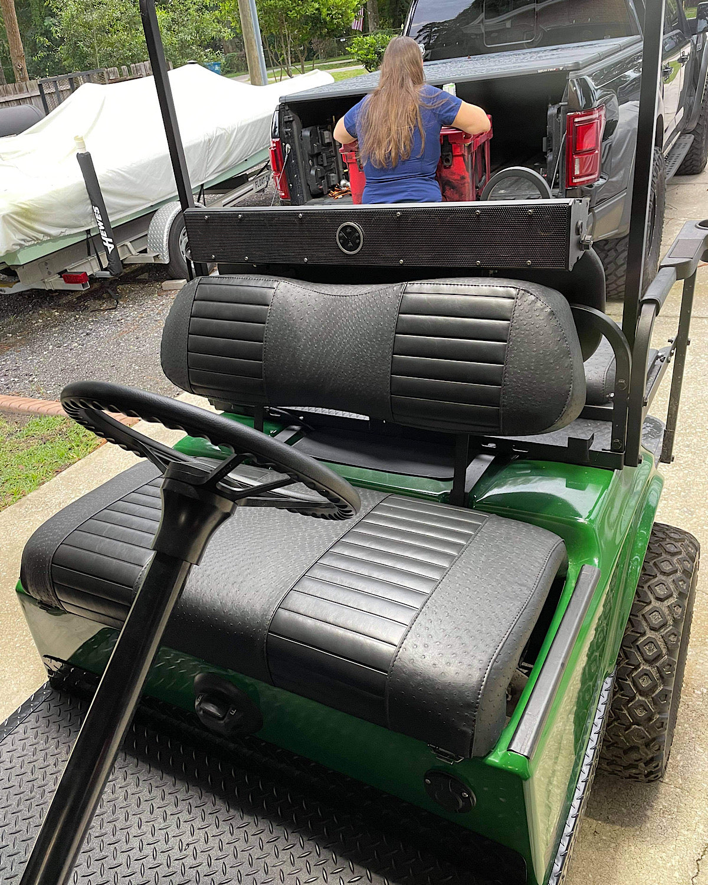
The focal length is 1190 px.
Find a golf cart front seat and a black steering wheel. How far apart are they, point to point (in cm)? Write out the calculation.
Golf cart front seat: at (375, 568), depth ≈ 168.0 cm
Black steering wheel: at (218, 432), depth ≈ 134.9 cm
Difference across the image ≈ 26.5 cm
Depth difference = 168.0 - 134.9 = 33.1 cm
Total distance = sqrt(difference across the image^2 + depth difference^2) = sqrt(26.5^2 + 33.1^2) = 42.4 cm
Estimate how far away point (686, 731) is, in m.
2.013
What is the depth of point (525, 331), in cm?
173.5
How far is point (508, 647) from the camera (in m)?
1.545
